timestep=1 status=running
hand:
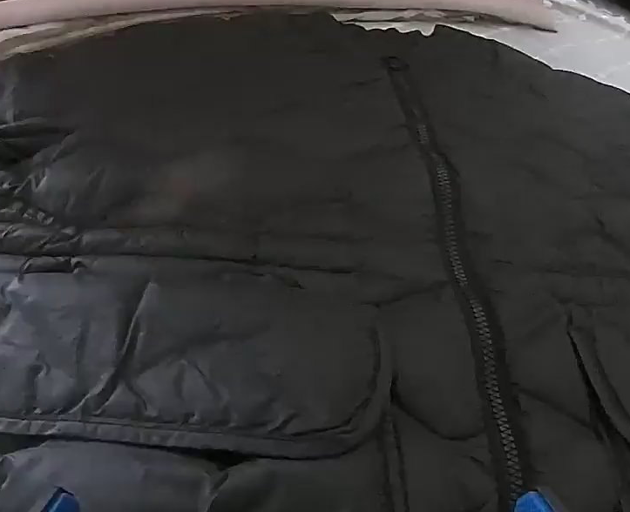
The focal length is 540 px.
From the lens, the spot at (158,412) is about nineteen centimetres away.
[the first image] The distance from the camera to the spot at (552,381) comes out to twenty-four centimetres.
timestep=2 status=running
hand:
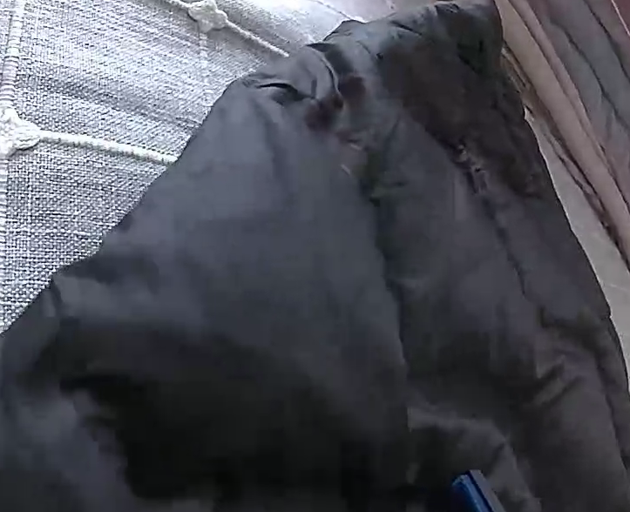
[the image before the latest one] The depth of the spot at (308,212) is thirty centimetres.
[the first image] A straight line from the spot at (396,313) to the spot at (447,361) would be three centimetres long.
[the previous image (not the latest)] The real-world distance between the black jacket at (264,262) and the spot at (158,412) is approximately ten centimetres.
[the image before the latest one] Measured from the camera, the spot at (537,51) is sixty-one centimetres away.
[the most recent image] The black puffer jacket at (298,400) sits nine centimetres from the camera.
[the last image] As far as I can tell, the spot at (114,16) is seventeen centimetres from the camera.
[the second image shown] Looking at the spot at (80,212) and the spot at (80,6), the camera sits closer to the spot at (80,212).
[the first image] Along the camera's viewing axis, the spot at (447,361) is twenty-four centimetres out.
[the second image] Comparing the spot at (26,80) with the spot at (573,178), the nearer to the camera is the spot at (26,80).
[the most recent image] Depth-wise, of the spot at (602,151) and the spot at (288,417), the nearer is the spot at (288,417).
